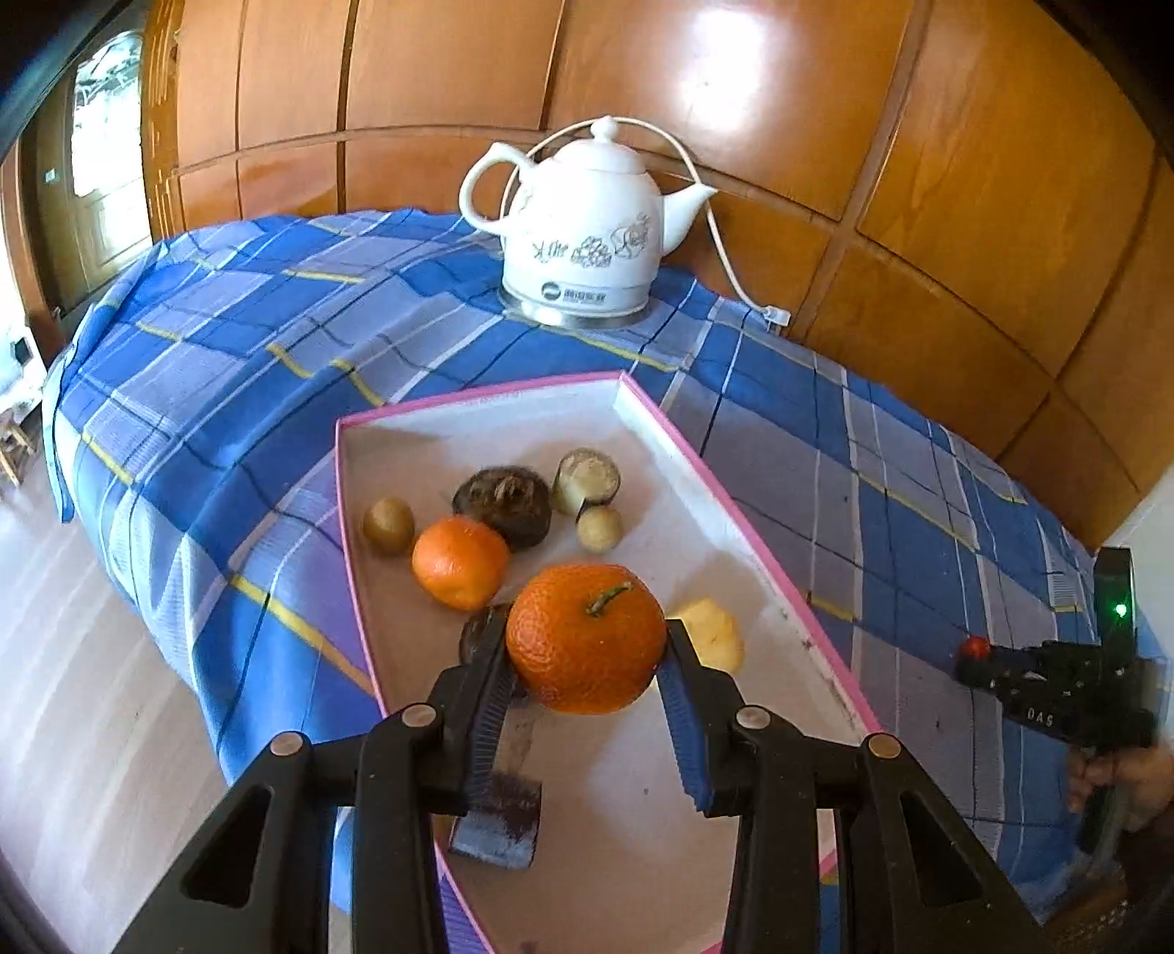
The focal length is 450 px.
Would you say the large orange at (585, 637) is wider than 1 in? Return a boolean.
true
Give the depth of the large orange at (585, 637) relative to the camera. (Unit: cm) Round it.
around 10 cm
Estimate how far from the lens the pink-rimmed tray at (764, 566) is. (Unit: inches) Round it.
around 9 in
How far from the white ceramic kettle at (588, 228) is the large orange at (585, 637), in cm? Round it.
around 34 cm
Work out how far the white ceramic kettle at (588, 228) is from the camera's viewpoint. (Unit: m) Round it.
around 0.32 m
